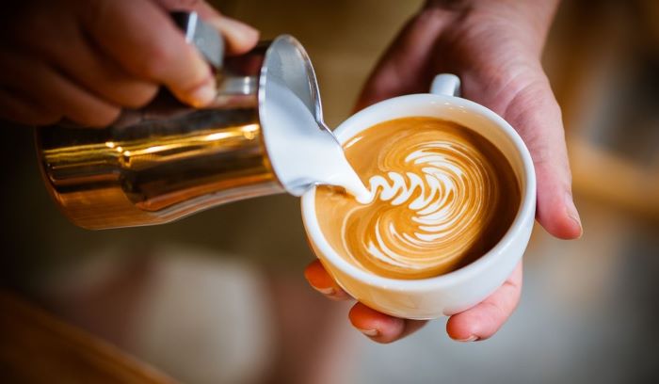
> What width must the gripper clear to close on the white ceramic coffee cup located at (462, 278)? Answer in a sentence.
I'd put it at 9.9 centimetres.
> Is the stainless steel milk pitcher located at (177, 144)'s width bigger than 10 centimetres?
nope
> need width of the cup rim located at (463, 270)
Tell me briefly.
Looks like 10.1 centimetres.
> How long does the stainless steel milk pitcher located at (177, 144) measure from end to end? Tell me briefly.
Around 11.8 centimetres, longest side.
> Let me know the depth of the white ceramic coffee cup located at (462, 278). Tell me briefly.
Depth: 39.0 centimetres.
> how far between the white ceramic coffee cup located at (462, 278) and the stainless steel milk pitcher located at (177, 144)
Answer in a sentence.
They're about 13.1 centimetres apart.
